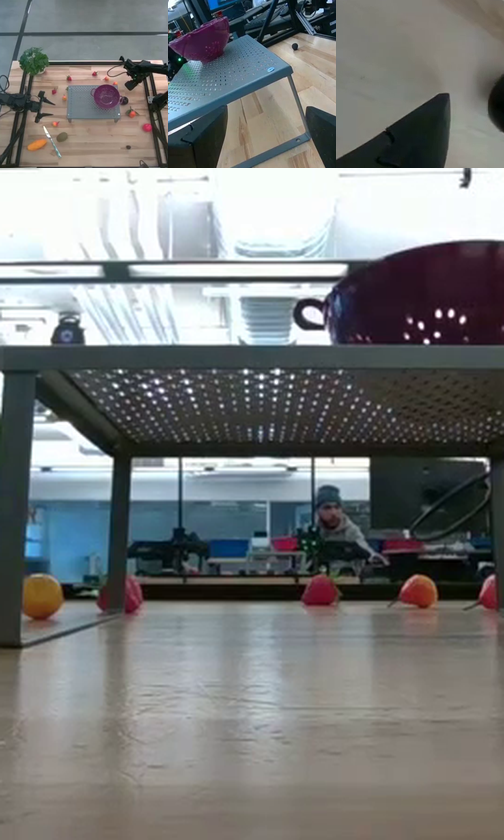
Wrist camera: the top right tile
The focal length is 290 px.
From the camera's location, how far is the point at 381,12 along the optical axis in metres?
0.103

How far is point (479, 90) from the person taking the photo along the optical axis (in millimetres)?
119

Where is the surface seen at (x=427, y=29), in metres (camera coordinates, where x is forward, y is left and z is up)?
(0.106, -0.003, 0.020)

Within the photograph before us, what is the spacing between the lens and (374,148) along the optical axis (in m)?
0.071

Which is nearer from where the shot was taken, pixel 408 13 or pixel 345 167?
pixel 345 167

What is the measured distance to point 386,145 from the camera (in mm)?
71

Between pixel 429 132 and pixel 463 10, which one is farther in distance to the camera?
pixel 463 10

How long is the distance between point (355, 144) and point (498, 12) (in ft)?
0.253

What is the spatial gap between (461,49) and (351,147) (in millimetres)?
60

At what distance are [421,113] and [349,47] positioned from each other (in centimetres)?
3.8

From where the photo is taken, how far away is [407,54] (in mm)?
110

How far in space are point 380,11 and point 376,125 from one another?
4.6 cm

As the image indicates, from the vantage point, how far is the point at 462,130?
0.128 meters

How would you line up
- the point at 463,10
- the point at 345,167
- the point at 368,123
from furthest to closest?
the point at 368,123 > the point at 463,10 > the point at 345,167

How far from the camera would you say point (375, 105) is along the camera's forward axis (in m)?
0.120

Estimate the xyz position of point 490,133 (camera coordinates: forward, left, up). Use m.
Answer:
(0.129, -0.032, -0.022)

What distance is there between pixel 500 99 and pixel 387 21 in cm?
4.9

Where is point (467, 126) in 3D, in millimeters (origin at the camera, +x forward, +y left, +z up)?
(127, -21, -18)

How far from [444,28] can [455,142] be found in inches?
2.06

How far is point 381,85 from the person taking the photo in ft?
0.380

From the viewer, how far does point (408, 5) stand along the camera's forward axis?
102mm

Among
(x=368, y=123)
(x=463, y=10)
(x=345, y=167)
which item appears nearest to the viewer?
(x=345, y=167)
